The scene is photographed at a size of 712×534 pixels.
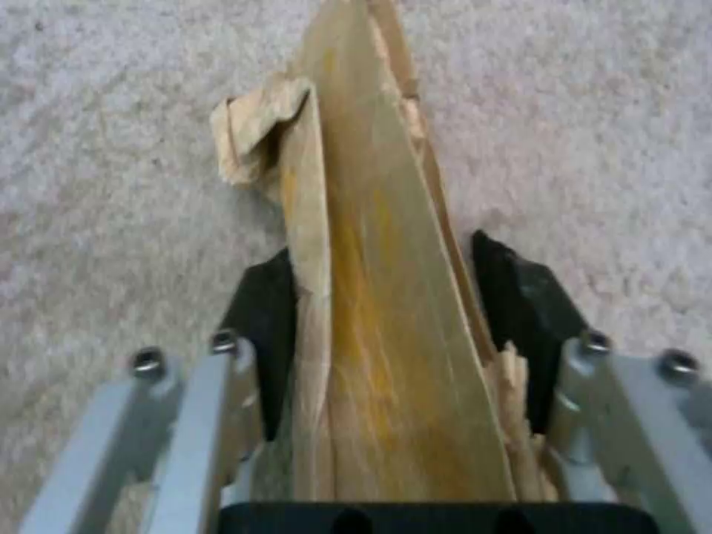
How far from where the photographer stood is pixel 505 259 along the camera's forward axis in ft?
0.369

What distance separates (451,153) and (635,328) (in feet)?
0.281

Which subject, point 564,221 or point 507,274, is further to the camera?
point 564,221

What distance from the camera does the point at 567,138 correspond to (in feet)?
0.506

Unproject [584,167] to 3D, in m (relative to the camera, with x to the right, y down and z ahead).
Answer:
(0.096, -0.032, 0.151)

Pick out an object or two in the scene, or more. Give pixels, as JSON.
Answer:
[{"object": "brown paper bag", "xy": [371, 282]}]

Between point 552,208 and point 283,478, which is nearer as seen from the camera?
point 283,478

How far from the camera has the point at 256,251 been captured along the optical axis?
0.141m

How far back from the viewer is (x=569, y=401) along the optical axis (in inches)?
3.29

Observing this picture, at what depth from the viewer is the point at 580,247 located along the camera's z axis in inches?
5.63

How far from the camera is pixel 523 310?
9.9 cm

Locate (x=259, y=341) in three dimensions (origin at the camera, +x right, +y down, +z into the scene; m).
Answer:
(-0.024, 0.013, 0.087)

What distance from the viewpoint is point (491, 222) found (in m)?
0.145

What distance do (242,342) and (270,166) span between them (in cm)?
5.4

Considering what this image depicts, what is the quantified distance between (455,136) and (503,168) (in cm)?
2.2

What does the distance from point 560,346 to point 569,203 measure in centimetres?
8.1

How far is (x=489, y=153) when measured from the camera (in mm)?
150
